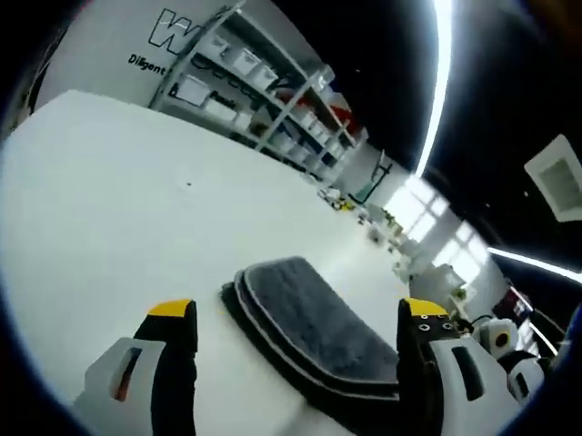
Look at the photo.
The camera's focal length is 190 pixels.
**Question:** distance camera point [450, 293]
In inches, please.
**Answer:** 29.3

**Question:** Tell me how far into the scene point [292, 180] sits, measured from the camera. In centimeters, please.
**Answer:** 109.6

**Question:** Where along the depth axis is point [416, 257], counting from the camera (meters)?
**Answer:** 3.644

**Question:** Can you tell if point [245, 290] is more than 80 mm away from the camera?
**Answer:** Yes.

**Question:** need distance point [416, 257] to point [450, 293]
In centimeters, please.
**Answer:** 349.0

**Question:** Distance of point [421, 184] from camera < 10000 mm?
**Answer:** Yes.

